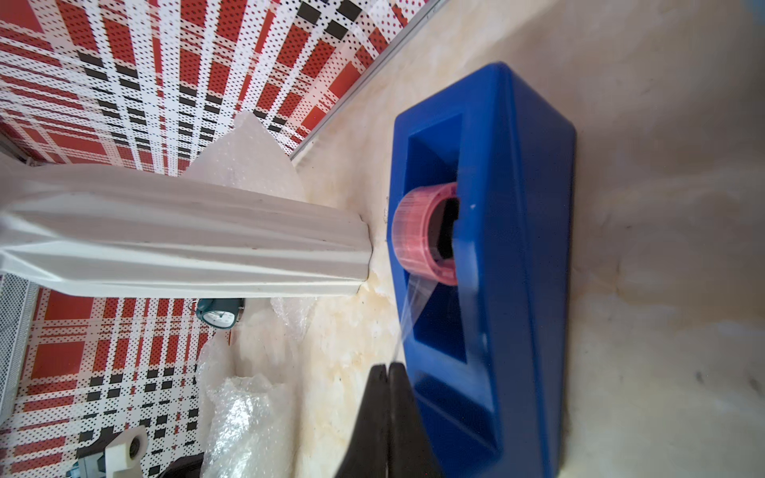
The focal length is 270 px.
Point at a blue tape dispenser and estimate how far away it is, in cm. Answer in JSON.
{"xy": [509, 247], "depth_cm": 9.2}
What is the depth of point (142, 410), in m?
0.691
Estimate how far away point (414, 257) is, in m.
0.100
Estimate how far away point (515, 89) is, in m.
0.091
